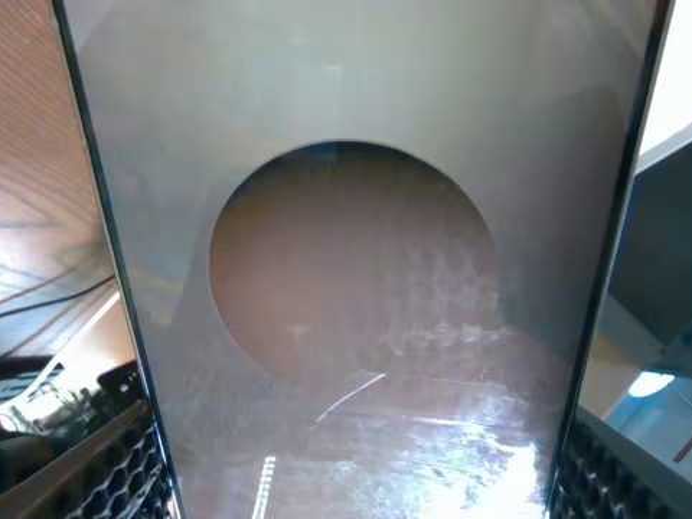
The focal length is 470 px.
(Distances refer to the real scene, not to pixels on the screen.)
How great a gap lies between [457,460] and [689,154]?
59.8 centimetres

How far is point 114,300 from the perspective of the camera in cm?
69.7

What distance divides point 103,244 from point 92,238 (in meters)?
0.02

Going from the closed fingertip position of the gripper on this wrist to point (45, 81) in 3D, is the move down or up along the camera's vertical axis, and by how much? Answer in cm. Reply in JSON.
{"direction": "up", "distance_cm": 15.8}

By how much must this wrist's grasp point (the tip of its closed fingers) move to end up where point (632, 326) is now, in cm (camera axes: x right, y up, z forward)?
(63.1, -11.5, 90.5)

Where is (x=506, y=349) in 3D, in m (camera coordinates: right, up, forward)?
(0.029, -0.016, 0.084)

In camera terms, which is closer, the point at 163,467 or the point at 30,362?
the point at 163,467

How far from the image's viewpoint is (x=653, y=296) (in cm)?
84.1

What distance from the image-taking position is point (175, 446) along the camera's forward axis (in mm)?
100

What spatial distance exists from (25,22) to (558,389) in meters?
0.36

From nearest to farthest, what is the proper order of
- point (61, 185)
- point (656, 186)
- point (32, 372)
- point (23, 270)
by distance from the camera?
point (61, 185) → point (23, 270) → point (656, 186) → point (32, 372)

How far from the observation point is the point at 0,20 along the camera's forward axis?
0.28 meters

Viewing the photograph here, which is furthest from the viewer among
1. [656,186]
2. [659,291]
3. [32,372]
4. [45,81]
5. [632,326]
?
[632,326]

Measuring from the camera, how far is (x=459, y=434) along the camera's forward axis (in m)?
0.09

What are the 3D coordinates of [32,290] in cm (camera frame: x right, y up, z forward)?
(-34.5, -3.4, 53.1)

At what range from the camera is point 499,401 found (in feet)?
0.29

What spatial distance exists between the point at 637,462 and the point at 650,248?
2.634 feet

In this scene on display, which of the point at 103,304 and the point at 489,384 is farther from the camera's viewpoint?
the point at 103,304

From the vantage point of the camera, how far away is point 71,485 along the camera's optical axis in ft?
0.23

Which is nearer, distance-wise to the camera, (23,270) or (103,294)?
(23,270)

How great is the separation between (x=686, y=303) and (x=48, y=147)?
3.104ft

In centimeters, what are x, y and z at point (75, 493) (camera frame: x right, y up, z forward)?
(-4.1, -3.6, 7.3)

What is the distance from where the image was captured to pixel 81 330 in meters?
0.70

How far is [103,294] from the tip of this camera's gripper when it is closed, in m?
0.66

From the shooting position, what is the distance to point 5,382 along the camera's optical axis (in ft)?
1.94

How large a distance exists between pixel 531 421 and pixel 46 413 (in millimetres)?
776

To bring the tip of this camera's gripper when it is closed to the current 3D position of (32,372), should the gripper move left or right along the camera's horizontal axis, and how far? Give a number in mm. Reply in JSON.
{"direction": "left", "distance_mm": 429}
